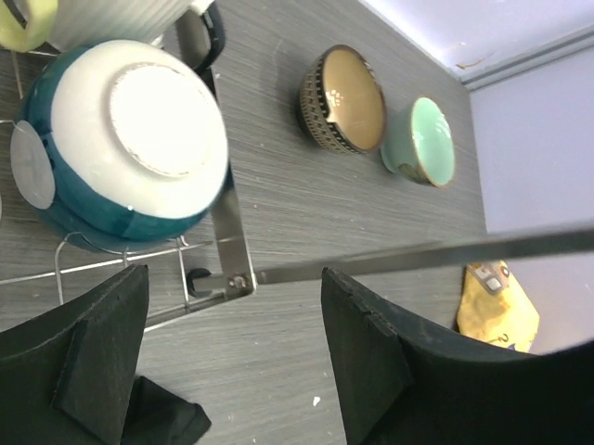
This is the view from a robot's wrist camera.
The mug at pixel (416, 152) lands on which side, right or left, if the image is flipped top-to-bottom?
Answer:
Right
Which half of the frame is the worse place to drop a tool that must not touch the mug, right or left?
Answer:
Right
